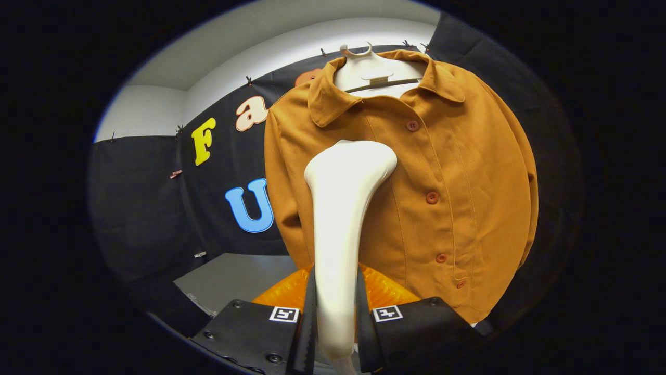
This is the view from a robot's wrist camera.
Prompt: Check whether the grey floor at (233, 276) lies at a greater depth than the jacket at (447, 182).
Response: yep

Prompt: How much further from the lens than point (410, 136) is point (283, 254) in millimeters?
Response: 692 millimeters

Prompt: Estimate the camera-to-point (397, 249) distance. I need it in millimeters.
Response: 208 millimeters

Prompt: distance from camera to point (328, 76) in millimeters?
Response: 182 millimeters

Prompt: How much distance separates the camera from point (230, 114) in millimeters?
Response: 816 millimeters

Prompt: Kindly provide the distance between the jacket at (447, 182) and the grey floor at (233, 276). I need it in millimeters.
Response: 560 millimeters

